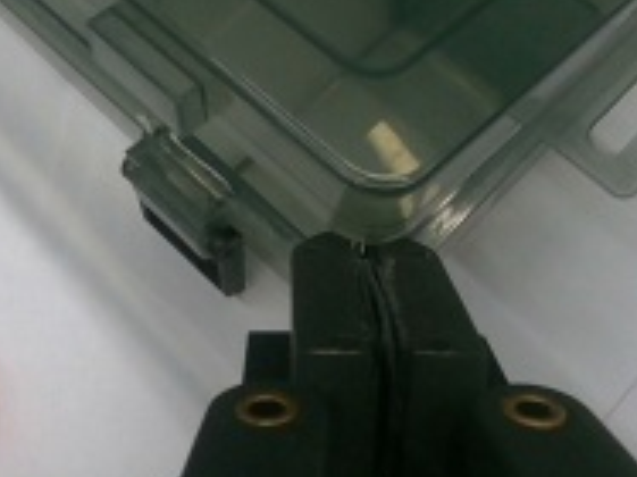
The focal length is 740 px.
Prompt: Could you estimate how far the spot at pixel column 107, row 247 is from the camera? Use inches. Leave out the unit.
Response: 6.3

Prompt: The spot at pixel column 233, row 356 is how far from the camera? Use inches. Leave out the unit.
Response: 5.9

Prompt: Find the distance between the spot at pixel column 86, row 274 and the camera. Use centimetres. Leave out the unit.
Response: 15.7

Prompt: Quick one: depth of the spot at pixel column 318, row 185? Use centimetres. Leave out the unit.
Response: 9.9

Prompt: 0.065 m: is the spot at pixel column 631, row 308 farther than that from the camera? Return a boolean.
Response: true

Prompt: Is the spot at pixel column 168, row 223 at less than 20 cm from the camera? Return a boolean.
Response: true

